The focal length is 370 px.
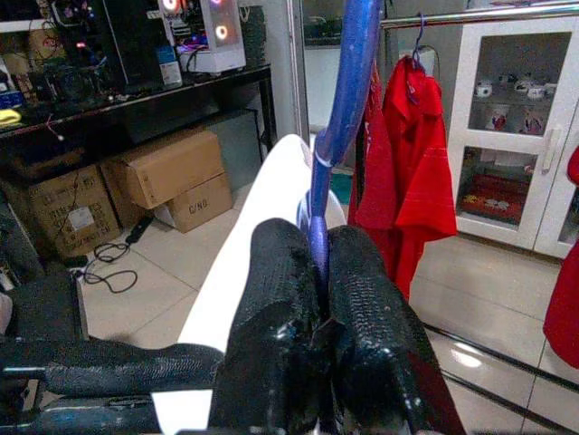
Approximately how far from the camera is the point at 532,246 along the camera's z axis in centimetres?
131.0

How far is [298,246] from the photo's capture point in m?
0.079

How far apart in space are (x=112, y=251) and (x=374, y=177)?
1323 millimetres

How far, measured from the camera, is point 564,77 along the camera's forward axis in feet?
3.468

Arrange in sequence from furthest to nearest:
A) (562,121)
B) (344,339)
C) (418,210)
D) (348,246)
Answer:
(562,121) > (418,210) > (348,246) > (344,339)

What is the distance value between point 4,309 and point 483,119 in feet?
5.025

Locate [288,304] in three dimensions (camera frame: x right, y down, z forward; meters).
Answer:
(0.000, 0.016, 0.063)

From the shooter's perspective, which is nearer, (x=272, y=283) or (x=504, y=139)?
(x=272, y=283)

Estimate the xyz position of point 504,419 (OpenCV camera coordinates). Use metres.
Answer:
(0.519, 0.496, 0.883)

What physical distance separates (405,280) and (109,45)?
4.228ft

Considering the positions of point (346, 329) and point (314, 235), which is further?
point (314, 235)

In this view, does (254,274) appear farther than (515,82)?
No

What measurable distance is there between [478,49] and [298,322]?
140.1 cm

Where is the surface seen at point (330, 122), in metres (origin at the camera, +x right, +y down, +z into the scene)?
(0.008, -0.018, 0.070)

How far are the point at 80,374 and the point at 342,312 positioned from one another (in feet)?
0.460

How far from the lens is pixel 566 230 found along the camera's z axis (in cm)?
123.2

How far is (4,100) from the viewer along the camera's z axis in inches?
52.85

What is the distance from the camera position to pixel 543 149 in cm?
116.0

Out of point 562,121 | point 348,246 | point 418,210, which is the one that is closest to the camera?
point 348,246

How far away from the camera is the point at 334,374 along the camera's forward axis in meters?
0.064

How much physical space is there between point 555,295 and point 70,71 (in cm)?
170.6

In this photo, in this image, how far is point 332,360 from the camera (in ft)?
0.208

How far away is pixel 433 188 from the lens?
723 mm
